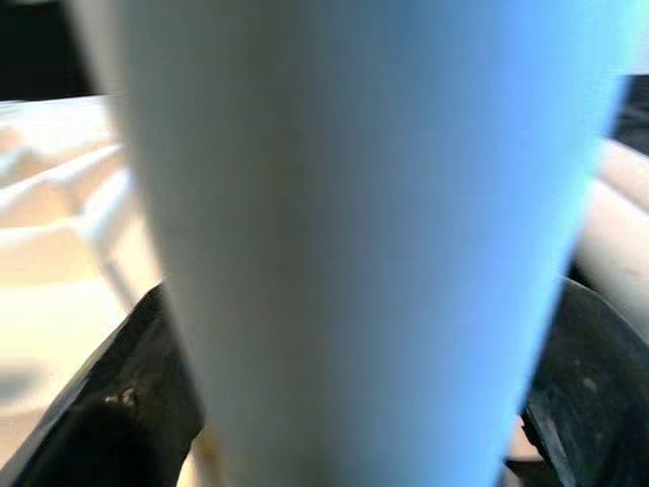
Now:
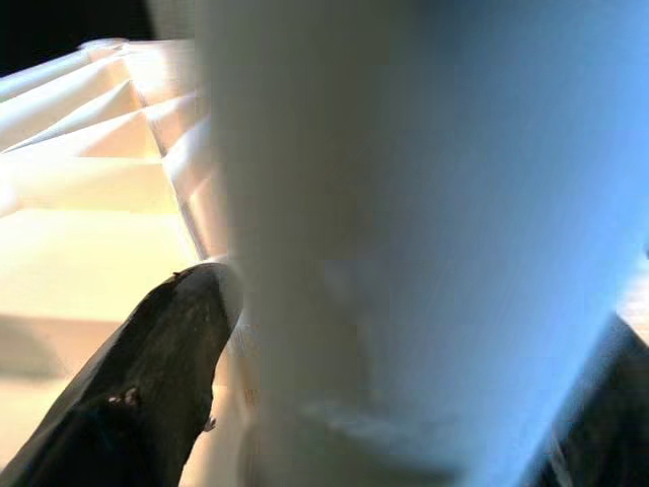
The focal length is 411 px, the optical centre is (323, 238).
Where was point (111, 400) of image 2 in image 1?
on the gripper
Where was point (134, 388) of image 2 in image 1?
on the gripper
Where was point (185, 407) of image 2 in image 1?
on the gripper
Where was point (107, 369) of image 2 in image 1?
on the gripper
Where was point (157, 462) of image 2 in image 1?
on the gripper
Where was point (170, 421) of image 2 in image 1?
on the gripper
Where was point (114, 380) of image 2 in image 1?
on the gripper
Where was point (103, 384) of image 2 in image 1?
on the gripper
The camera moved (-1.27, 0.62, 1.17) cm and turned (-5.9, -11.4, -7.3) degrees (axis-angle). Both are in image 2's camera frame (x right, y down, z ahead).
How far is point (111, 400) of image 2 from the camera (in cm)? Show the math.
In image 1: it moves with the camera, so can't triangulate
Depth by eye ≈ 5.7 cm
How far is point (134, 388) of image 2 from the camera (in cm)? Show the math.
In image 1: it moves with the camera, so can't triangulate
Depth by eye ≈ 5.9 cm
